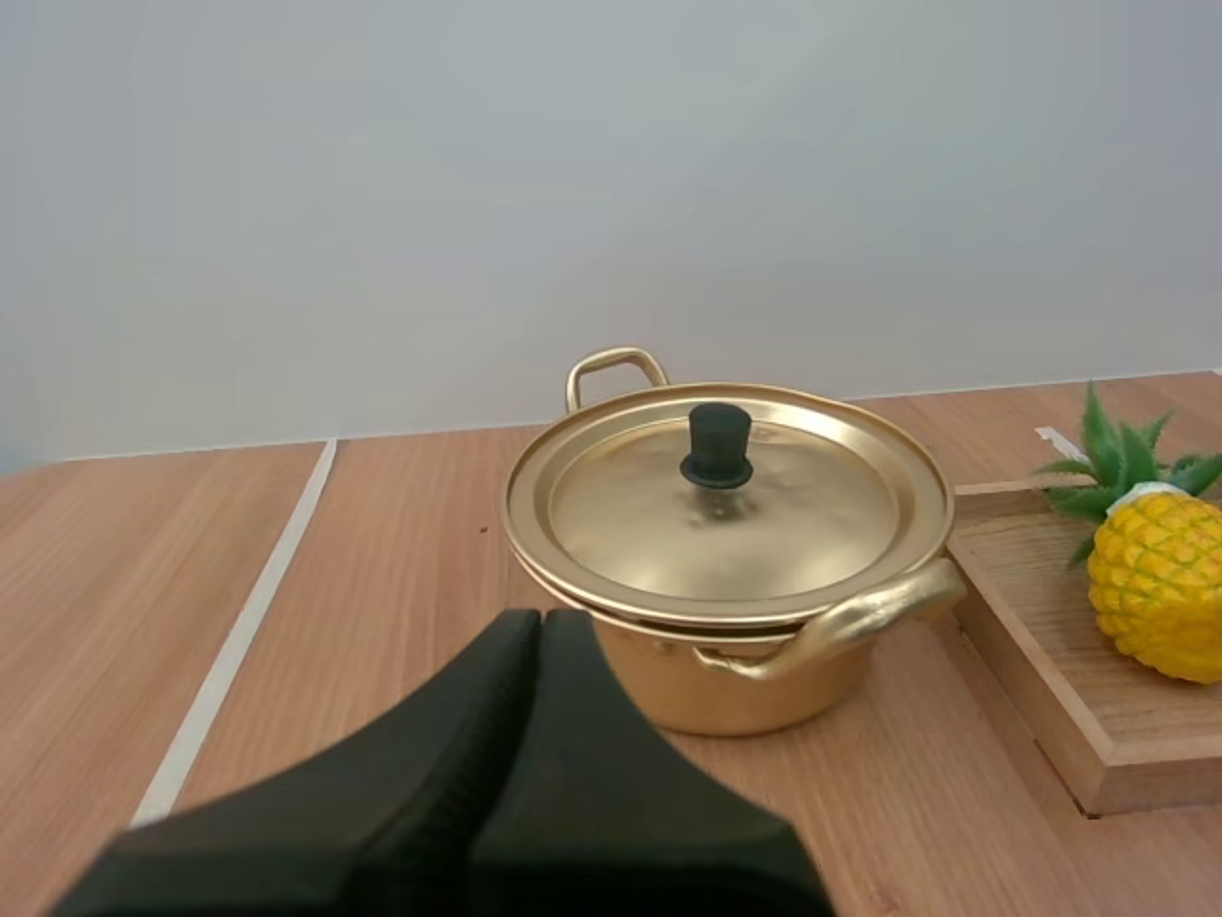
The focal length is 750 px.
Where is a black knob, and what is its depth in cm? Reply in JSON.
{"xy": [716, 442], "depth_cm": 27.3}
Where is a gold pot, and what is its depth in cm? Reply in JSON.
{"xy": [736, 574], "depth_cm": 24.2}
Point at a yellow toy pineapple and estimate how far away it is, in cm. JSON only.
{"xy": [1154, 574], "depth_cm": 25.5}
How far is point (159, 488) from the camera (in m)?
0.447
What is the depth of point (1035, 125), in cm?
42.6
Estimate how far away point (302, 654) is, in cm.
32.1
